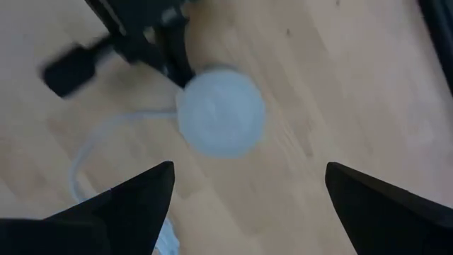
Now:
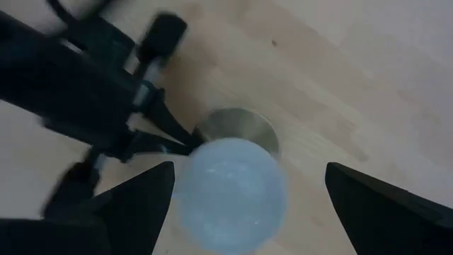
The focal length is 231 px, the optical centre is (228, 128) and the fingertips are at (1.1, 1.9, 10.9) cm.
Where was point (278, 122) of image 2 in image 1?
[262, 98]
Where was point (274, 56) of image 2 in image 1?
[283, 43]
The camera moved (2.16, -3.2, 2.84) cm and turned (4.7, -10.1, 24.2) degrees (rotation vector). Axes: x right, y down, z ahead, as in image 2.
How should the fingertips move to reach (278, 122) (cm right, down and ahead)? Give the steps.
Same point in image 1: (262, 98)
Lens distortion: small
With the camera's turn undone = (262, 98) rotated by (-4.7, 10.1, -24.2) degrees = (291, 96)
Disparity in y = 96 - 122 = -26 px
Pixels from centre = 96 - 128 = -32 px
Depth = (focal length * move down - pixels from centre * move ahead) / disparity = (231 * (-3.2) - (-32) * 2.84) / (-26) = (-739.2 - (-90.88)) / (-26) = -648.32 / (-26) = 24.9 cm
Right of the camera = (x - centre x) * depth / focal length = (278 - 228) * 24.9 / 231 = 5.4 cm
Down from the camera = (y - centre y) * depth / focal length = (122 - 128) * 24.9 / 231 = -0.6 cm
Offset = (right, down, depth) - fingertips = (5.4, -0.6, 24.9) - (1.1, 1.9, 10.9) = (4.3, -2.5, 14.0) cm
Would the fingertips close on that exact spot? no
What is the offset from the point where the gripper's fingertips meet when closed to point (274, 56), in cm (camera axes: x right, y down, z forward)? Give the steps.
Same point in image 1: (283, 43)
Lens distortion: small
With the camera's turn undone = (283, 43) rotated by (-4.7, 10.1, -24.2) degrees = (287, 37)
Disparity in y = 37 - 56 = -19 px
Pixels from centre = 37 - 128 = -91 px
Depth = (focal length * move down - pixels from centre * move ahead) / disparity = (231 * (-3.2) - (-91) * 2.84) / (-19) = (-739.2 - (-258.44)) / (-19) = -480.76 / (-19) = 25.3 cm
Right of the camera = (x - centre x) * depth / focal length = (274 - 228) * 25.3 / 231 = 5.0 cm
Down from the camera = (y - centre y) * depth / focal length = (56 - 128) * 25.3 / 231 = -7.9 cm
Offset = (right, down, depth) - fingertips = (5.0, -7.9, 25.3) - (1.1, 1.9, 10.9) = (3.9, -9.8, 14.4) cm
Would the fingertips close on that exact spot? no
